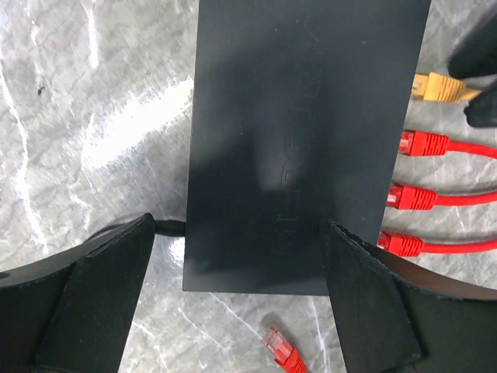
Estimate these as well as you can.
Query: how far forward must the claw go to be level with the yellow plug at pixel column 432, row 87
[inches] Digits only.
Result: 2.1
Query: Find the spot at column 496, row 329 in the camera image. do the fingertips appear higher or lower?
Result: Higher.
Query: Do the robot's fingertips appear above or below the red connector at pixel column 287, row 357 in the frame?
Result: Above.
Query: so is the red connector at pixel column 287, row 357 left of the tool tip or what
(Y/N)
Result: N.
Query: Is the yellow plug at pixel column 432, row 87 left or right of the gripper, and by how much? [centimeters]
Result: 9.6 right
